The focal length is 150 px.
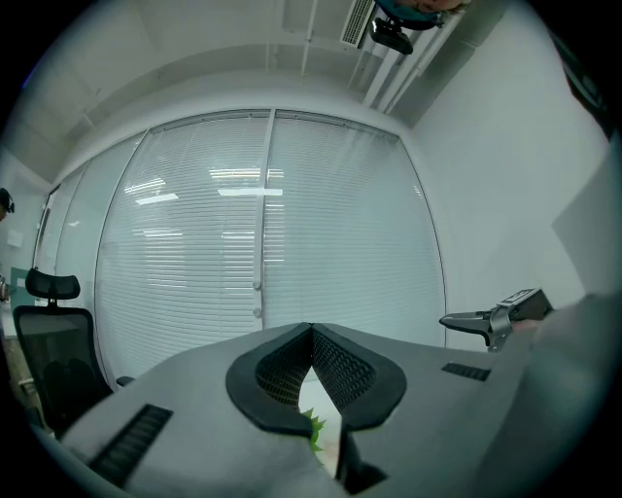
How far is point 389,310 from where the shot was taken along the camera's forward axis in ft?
2.207

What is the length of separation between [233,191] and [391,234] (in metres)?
0.878

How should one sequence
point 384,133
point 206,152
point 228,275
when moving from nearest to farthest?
point 228,275
point 206,152
point 384,133

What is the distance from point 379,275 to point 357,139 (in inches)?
38.50

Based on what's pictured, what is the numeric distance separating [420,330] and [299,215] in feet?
3.105

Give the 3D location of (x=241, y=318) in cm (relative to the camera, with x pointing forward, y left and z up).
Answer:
(54.4, 29.4, -28.8)

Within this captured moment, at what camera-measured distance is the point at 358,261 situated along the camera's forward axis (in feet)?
2.288

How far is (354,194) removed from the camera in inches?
30.91

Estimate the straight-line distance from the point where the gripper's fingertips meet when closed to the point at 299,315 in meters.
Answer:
0.537

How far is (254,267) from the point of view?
59.7 cm

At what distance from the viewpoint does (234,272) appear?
58.0cm

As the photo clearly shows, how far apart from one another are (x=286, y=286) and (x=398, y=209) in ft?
2.642

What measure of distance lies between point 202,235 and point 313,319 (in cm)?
63.0

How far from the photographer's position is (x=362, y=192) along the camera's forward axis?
800 mm

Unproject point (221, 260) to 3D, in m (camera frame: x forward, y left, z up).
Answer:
(0.581, 0.399, -0.047)

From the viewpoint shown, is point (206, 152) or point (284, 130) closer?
point (206, 152)

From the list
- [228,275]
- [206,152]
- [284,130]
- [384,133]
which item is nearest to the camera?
[228,275]

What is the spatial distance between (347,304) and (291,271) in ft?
0.980

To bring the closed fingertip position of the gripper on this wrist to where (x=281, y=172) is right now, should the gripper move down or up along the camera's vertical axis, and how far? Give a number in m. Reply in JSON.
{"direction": "up", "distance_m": 0.469}

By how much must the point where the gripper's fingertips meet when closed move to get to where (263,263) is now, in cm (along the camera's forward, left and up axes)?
(50.2, 21.7, -0.5)

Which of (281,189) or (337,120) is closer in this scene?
(281,189)

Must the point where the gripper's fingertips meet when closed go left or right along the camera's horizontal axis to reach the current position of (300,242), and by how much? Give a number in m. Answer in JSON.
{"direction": "left", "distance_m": 0.060}

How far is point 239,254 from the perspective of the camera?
60.1cm

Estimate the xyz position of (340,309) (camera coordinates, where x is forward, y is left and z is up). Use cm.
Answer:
(62.9, -12.8, -27.3)

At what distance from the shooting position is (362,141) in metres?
0.926

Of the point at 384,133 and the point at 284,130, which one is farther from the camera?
the point at 384,133

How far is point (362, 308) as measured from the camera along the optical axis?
0.649 metres
